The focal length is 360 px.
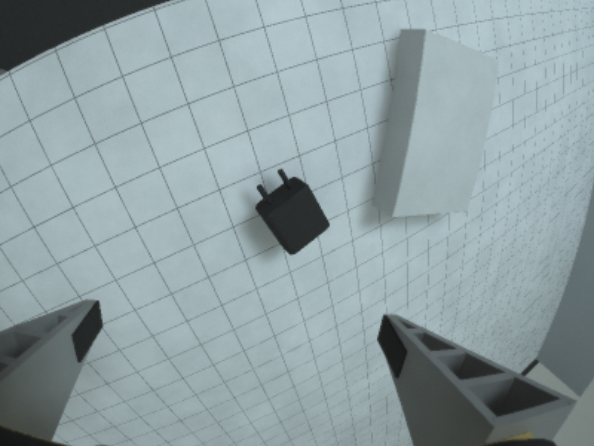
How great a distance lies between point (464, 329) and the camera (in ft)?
1.808

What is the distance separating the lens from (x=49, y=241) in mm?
211

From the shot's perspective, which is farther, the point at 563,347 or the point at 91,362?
the point at 563,347

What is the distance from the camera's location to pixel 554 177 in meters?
0.511

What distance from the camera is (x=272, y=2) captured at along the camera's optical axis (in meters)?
0.216

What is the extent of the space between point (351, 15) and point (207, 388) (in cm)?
36.8

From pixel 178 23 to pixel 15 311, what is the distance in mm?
247

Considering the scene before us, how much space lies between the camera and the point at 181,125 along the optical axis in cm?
22.5

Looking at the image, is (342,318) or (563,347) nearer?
(342,318)

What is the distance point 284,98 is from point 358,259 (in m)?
0.175

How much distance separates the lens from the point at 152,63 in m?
0.199

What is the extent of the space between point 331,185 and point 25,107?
0.778ft

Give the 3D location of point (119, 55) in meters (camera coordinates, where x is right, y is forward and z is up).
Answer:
(-0.106, 0.187, 0.104)

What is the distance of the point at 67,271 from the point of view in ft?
0.741

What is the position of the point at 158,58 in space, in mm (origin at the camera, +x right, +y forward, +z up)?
(-85, 199, 104)

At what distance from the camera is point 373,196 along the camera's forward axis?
1.072 feet

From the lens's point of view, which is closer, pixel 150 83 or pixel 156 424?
pixel 150 83
